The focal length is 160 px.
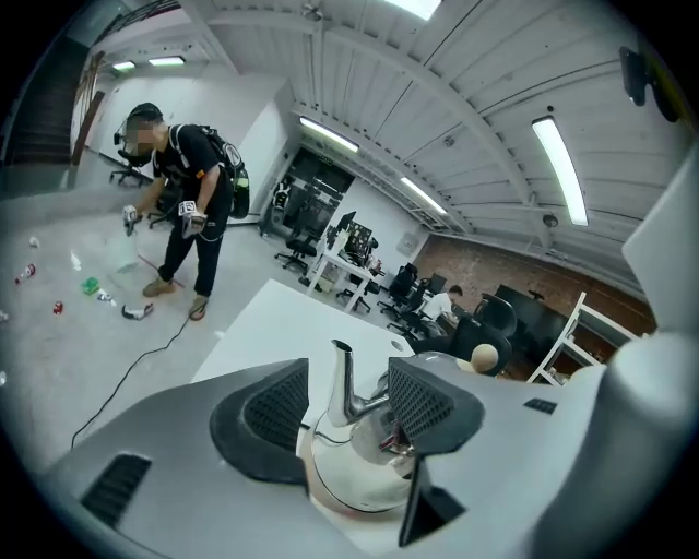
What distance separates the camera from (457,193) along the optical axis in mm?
2886

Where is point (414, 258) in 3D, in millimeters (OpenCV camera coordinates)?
(2073, -706, 5198)

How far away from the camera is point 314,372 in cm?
30.5

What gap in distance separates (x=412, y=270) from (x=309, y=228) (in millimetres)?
3072

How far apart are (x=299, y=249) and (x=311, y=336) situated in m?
2.619

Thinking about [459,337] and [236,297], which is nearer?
[459,337]

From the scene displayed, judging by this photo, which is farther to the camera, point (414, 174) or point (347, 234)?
point (414, 174)

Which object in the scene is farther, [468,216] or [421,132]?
[468,216]

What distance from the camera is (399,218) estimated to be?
15.808 feet

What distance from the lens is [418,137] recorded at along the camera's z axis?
201.1cm

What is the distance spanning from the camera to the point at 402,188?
12.533ft

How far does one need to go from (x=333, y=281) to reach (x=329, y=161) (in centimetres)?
354.7

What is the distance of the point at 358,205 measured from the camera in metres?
4.653

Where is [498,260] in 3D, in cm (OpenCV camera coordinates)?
(311.5, -40.9, 281.1)

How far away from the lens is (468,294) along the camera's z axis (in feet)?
10.647

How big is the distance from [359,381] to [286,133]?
4.610 metres

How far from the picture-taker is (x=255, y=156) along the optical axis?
2422mm

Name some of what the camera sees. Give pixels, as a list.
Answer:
- spout (344, 376)
